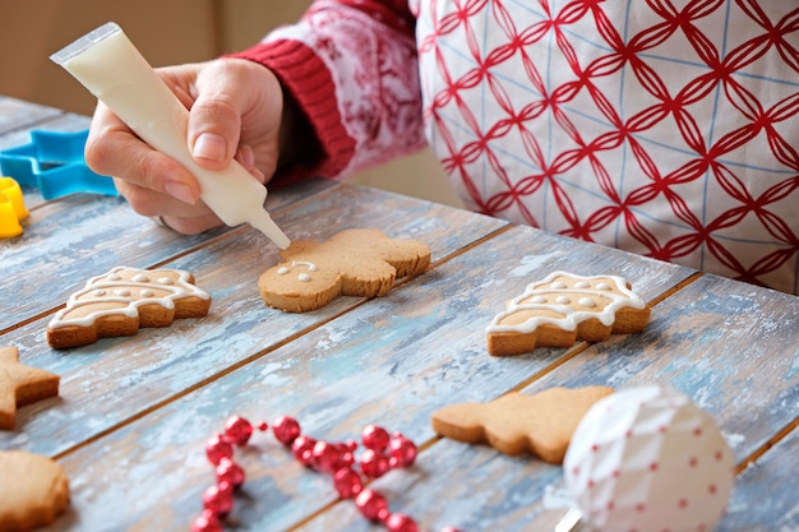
Could you tell me how long the icing tube nozzle at (162, 121) is in the real world in centimeters? 12.5
Depth of the icing tube nozzle at (162, 121) from the viewer in centimeters? 62.9
